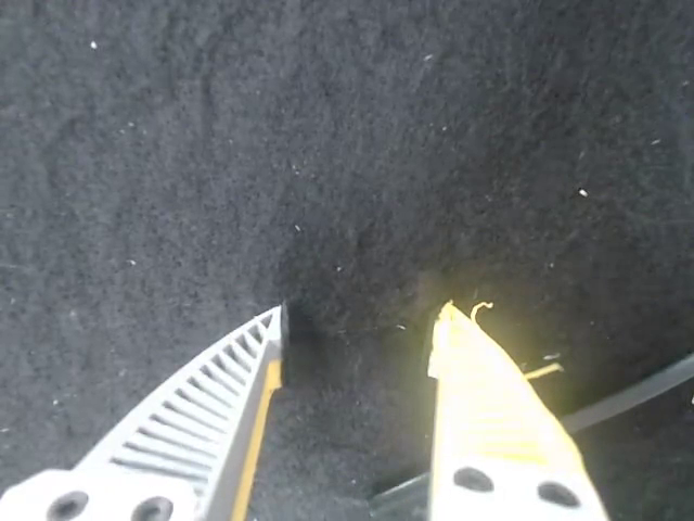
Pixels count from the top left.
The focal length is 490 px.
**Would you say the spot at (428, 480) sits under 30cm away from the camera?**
yes

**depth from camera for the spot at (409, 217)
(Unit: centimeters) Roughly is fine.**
approx. 12cm

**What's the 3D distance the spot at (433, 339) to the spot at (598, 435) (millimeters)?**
approx. 50mm

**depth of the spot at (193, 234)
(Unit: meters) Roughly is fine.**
approx. 0.12m

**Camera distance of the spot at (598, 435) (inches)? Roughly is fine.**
approx. 5in

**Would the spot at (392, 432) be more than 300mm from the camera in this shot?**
no

